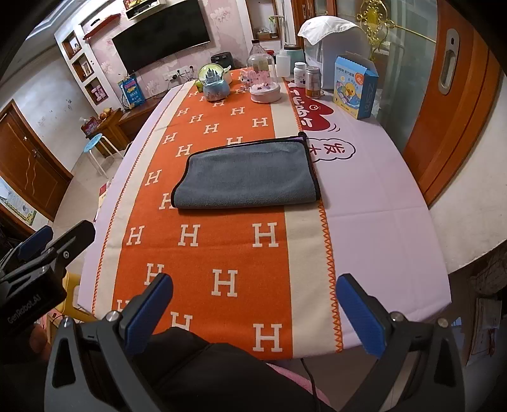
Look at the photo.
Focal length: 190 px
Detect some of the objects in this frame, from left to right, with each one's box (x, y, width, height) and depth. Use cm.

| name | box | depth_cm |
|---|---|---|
| orange table runner | [93, 71, 249, 288] | 30.2 |
| gray folded towel | [171, 132, 149, 77] | 39.3 |
| blue castle ornament | [203, 68, 27, 34] | 59.4 |
| white plastic bottle | [276, 49, 15, 28] | 62.5 |
| white plastic bottle | [294, 62, 12, 26] | 54.3 |
| metal can | [305, 66, 16, 33] | 52.2 |
| blue cardboard box | [333, 52, 45, 67] | 37.4 |

